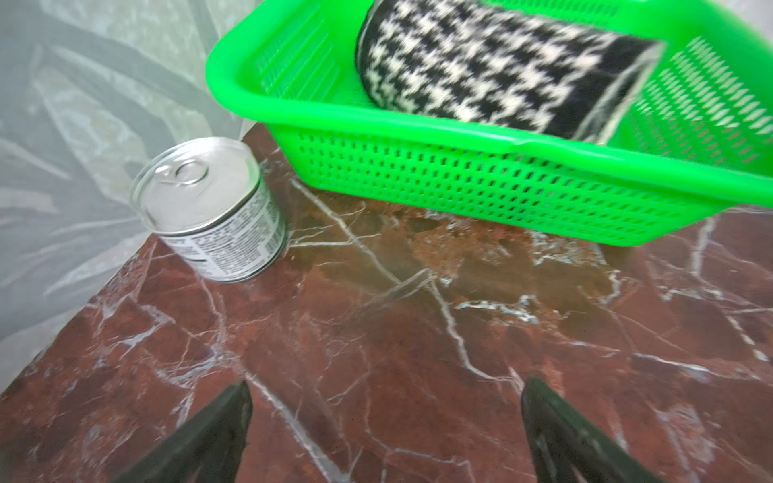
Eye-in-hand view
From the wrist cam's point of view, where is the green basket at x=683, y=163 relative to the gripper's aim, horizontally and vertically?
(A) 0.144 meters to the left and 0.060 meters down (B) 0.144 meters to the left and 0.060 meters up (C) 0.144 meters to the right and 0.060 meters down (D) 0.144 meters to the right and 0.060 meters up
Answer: D
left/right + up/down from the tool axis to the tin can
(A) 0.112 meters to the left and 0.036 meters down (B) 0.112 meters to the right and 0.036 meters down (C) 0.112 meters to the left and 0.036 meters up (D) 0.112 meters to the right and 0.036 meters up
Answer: C
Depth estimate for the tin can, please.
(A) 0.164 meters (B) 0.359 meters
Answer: A
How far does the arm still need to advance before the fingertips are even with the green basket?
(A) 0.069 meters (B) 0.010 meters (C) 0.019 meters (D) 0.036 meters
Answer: A
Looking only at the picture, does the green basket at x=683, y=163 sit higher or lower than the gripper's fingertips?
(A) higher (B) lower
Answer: A
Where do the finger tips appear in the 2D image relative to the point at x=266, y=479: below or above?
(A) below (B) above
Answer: B
